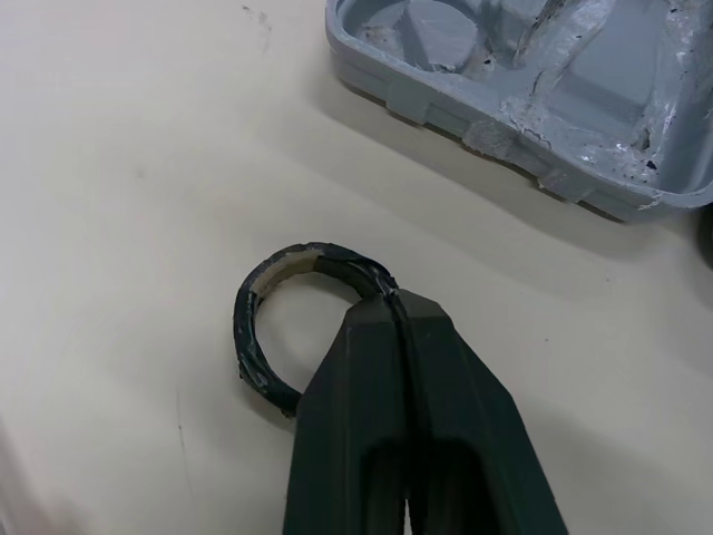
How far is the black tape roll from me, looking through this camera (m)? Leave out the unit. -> 0.098
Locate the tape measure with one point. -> Not in this picture
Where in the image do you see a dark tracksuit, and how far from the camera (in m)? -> No dark tracksuit in view
